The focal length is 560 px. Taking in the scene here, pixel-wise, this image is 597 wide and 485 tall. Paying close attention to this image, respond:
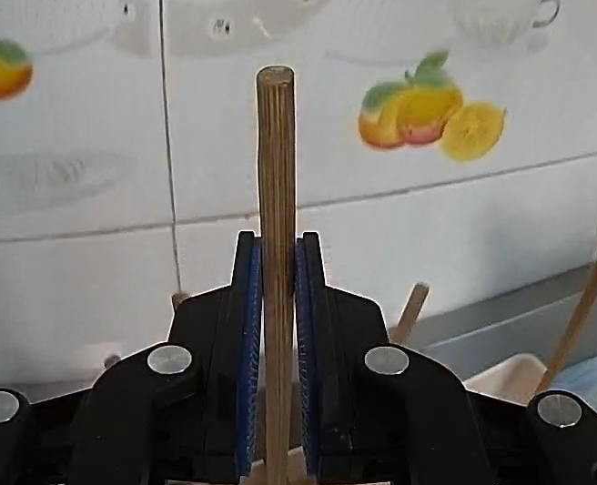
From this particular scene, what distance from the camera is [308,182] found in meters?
0.299

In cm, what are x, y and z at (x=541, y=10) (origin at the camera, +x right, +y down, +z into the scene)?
(14.5, -12.8, 28.5)

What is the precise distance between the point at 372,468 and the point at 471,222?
30.1 cm

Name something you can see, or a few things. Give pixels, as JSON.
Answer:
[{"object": "round wooden chopstick", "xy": [277, 175]}]

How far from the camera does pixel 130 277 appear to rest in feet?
0.979

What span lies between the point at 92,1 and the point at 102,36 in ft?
0.055

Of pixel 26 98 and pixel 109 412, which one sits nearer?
pixel 109 412

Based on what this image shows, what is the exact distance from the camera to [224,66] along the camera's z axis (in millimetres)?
248

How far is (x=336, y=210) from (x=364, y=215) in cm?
1.9

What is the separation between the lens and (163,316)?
321mm

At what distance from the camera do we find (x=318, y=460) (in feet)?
0.264

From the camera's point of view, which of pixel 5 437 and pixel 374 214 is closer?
pixel 5 437

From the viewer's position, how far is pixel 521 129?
1.080 feet

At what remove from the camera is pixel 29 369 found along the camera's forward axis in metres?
0.316

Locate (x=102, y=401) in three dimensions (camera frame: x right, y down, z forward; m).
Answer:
(-0.027, 0.024, 0.076)

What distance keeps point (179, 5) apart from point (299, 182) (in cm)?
11.3

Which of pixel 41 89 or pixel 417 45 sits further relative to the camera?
pixel 417 45

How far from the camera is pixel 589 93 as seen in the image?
0.334m
